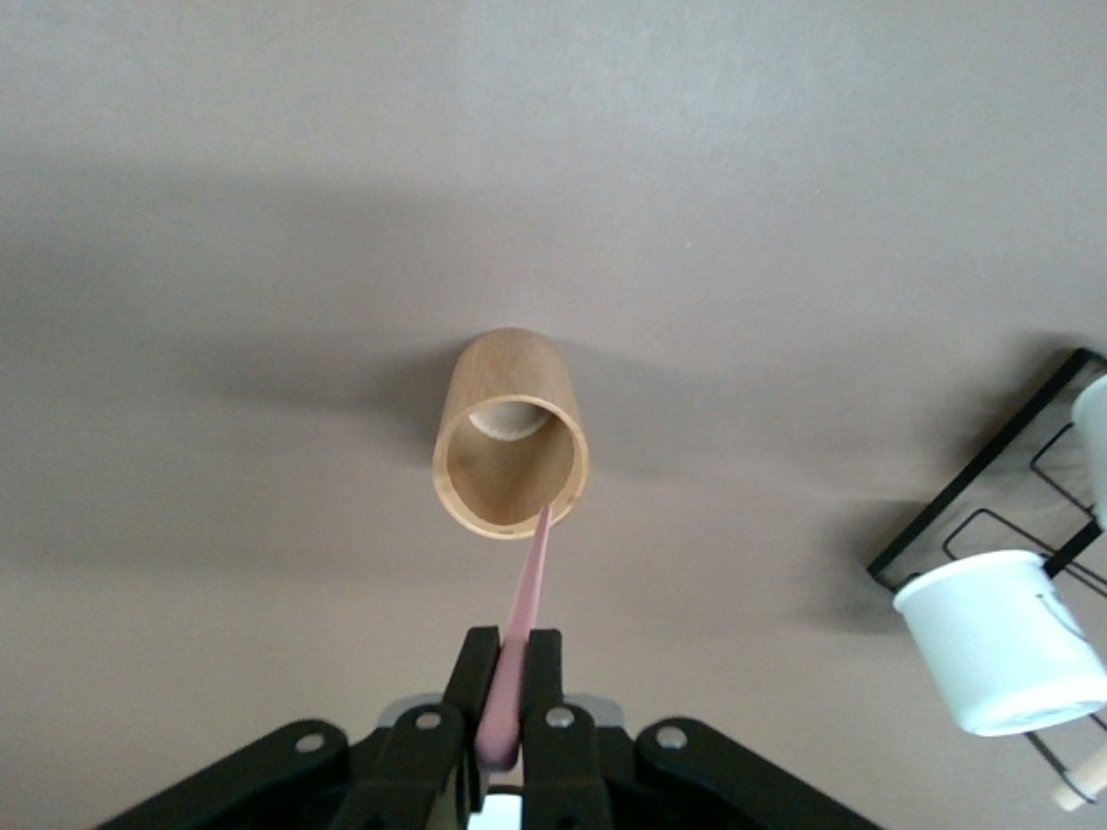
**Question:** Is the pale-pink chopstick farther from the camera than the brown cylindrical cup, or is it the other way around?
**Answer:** The brown cylindrical cup

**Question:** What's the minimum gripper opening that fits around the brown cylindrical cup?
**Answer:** 7 cm

